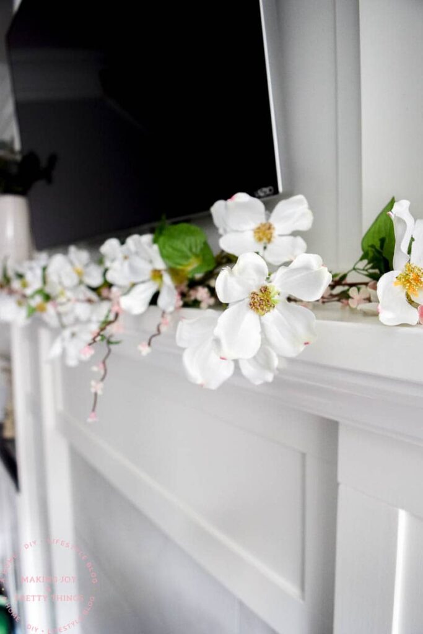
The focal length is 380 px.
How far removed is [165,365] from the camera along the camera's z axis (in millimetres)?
622

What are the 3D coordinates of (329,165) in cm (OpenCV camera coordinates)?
(16, -20, 51)

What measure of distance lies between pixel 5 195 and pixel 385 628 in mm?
1712

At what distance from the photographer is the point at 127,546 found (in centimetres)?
85

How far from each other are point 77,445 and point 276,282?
104 centimetres

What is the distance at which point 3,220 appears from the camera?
58.9 inches

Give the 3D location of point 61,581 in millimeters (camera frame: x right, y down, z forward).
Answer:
(-301, 529, 768)

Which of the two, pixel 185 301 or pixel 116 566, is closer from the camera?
pixel 185 301

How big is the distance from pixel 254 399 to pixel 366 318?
0.23 metres

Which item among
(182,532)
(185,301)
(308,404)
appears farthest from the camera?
(182,532)

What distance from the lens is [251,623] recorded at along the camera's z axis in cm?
59

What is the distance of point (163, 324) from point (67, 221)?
794 millimetres

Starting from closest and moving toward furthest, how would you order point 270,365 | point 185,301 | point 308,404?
point 270,365
point 308,404
point 185,301

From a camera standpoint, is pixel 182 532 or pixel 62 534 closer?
pixel 182 532

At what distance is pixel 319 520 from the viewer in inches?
18.3

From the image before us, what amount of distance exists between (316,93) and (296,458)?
0.48 metres

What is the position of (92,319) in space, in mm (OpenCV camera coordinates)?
(-225, 5, 726)

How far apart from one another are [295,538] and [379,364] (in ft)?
1.07

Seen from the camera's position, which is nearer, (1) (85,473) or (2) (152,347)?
(2) (152,347)

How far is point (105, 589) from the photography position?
0.76m

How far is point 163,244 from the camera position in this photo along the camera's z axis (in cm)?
51

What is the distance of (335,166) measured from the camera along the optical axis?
50 centimetres

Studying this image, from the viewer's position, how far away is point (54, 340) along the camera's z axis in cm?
119
